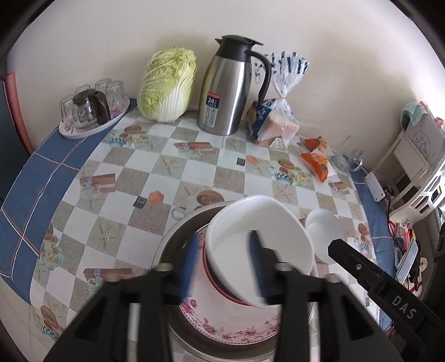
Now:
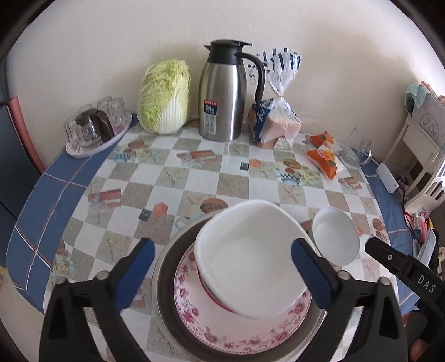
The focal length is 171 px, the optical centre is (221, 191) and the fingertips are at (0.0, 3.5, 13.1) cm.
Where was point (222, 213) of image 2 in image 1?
[232, 206]
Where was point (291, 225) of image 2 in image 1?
[293, 223]
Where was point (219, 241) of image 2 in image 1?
[223, 233]
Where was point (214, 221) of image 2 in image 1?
[224, 214]
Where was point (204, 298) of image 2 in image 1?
[204, 289]
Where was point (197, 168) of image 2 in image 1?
[195, 159]
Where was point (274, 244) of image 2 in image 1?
[276, 238]
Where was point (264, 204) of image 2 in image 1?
[269, 200]
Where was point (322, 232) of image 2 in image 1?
[313, 231]
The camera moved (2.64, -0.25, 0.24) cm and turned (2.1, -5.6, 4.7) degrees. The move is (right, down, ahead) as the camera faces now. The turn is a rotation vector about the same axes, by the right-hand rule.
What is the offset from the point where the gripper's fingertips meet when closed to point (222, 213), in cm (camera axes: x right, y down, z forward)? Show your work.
In image 1: (232, 206)
Lens distortion: small
With the camera's turn undone = (232, 206) rotated by (-2.1, 5.6, -4.7) degrees = (250, 211)
Shift in x = 250 - 222 = 28 px
Pixels from centre = 250 - 221 = 29 px
Depth = (focal length · move right - pixels from centre · move ahead) / shift = (171 · 2.64 - 29 · 0.24) / 28 = (451.44 - 6.96) / 28 = 444.48 / 28 = 15.9 cm
Right of the camera = (x - centre x) · depth / focal length = (222 - 221) · 15.9 / 171 = 0.1 cm
Down from the camera = (y - centre y) · depth / focal length = (213 - 191) · 15.9 / 171 = 2.0 cm
Offset = (right, down, depth) - fingertips = (0.1, 2.0, 15.9) - (0.0, 3.5, 13.1) = (0.1, -1.5, 2.8) cm
Would the fingertips close on that exact spot? no
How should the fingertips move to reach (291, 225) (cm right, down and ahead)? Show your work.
In image 1: (293, 223)
Lens distortion: small
With the camera's turn undone = (293, 223) rotated by (-2.1, 5.6, -4.7) degrees = (317, 224)
Shift in x = 317 - 291 = 26 px
Pixels from centre = 317 - 221 = 96 px
Depth = (focal length · move right - pixels from centre · move ahead) / shift = (171 · 2.64 - 96 · 0.24) / 26 = (451.44 - 23.04) / 26 = 428.4 / 26 = 16.5 cm
Right of the camera ≈ 7.2 cm
Down from the camera ≈ 3.6 cm
Offset = (right, down, depth) - fingertips = (7.2, 3.6, 16.5) - (0.0, 3.5, 13.1) = (7.2, 0.1, 3.4) cm
Would the fingertips close on that exact spot? no
